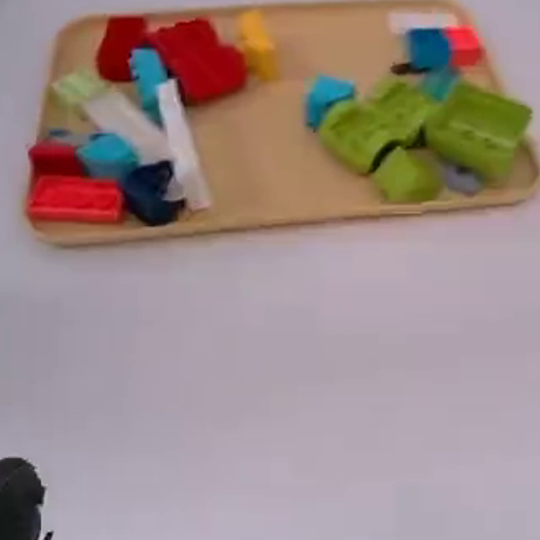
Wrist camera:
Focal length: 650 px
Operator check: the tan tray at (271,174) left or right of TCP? That's left.
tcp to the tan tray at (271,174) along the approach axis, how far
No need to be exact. Around 40 cm to go.
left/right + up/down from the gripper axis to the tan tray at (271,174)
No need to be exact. The gripper should go 6 cm to the left and 9 cm down.
